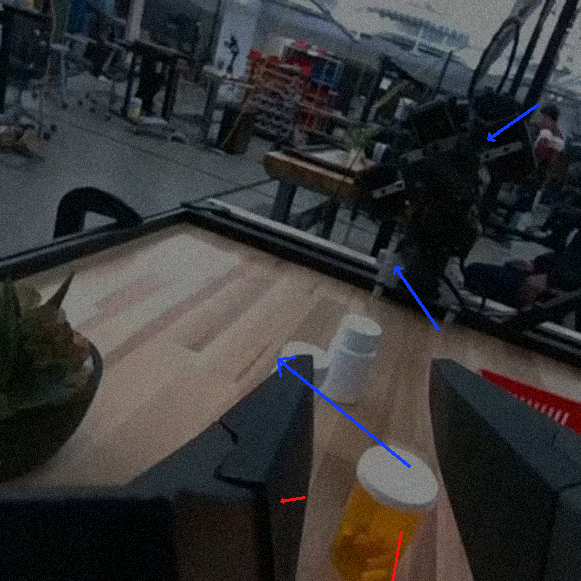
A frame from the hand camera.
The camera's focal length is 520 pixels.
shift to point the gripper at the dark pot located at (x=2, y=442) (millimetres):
left: 168, down: 96
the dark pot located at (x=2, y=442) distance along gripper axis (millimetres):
112
